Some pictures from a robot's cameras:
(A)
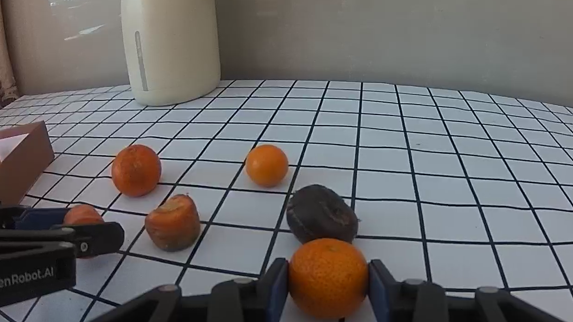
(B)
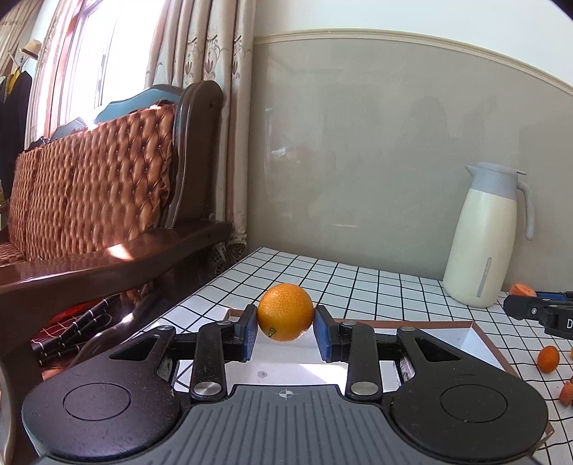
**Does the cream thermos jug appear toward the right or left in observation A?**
left

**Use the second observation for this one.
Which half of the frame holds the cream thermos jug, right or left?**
right

